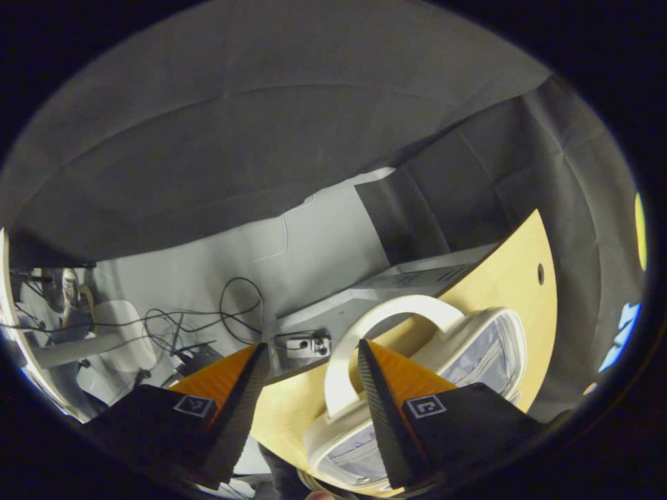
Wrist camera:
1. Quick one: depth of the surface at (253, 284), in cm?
Estimated at 106.4 cm.
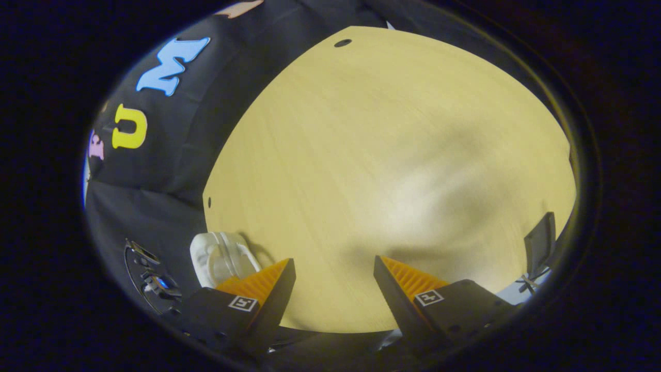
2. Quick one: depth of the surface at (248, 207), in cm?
Estimated at 38.0 cm.
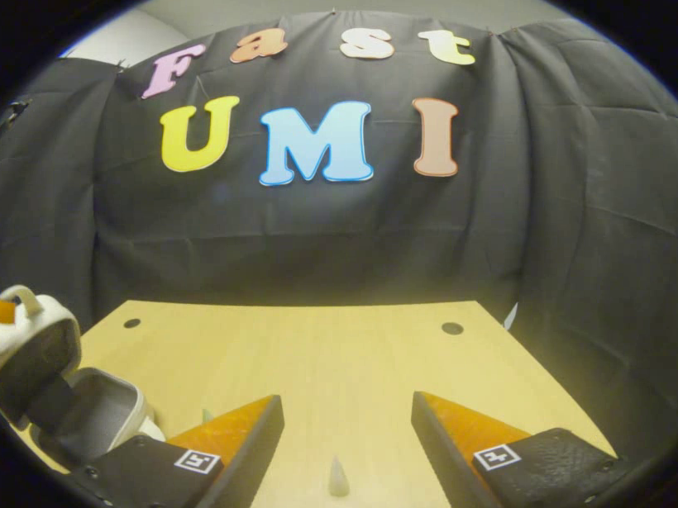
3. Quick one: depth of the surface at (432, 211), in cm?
Estimated at 74.6 cm.
